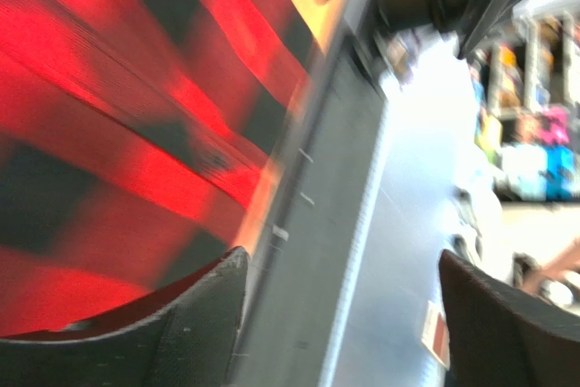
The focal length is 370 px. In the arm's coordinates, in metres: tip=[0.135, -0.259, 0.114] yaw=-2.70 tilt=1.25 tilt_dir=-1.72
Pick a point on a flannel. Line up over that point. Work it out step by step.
Flannel: at (135, 92)
Spot straight below the gripper: (173, 245)
Gap right in the picture ≈ -0.025 m
Gap up in the picture ≈ 0.078 m
Picture right, in the arm's axes = (cos(yaw), sin(yaw)) = (cos(-2.70), sin(-2.70)) = (-0.904, -0.427)
Picture up, in the arm's axes = (-sin(yaw), cos(yaw)) = (0.427, -0.904)
Move = gap right × picture right + gap up × picture up = -0.025 × (-0.904, -0.427) + 0.078 × (0.427, -0.904) = (0.056, -0.060) m
New position = tip + move = (0.135, -0.259) + (0.056, -0.060) = (0.191, -0.319) m
Length of the move = √(0.056² + (-0.060)²) = 0.082 m
Lined up to begin with (within 0.02 m)? 0.082 ≥ 0.02, so no
